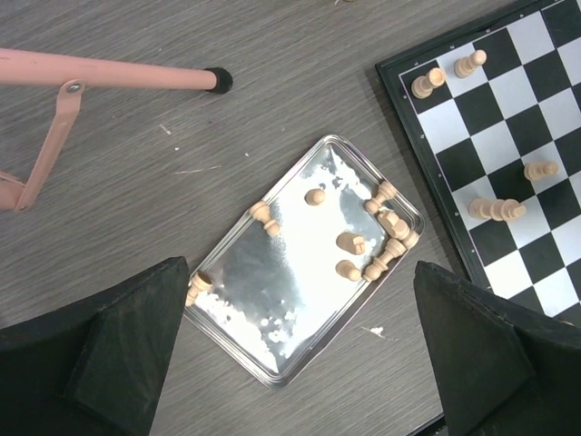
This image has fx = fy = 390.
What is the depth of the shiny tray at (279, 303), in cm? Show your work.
Physical span ≈ 19.7 cm
Edge pixels: (223, 348), (380, 174)
Span in the image = √((380 - 223)² + (348 - 174)²) = 234 px
Depth = focal length × physical span / span in the image = 390 × 19.7 / 234 = 32.8 cm
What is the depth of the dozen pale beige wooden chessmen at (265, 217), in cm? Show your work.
Physical span ≈ 2.8 cm
Edge pixels: (254, 205), (278, 231)
Span in the image = √((278 - 254)² + (231 - 205)²) = 35 px
Depth = focal length × physical span / span in the image = 390 × 2.8 / 35 = 31.2 cm
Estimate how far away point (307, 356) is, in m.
0.336
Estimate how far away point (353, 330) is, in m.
0.343
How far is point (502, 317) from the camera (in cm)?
8.8
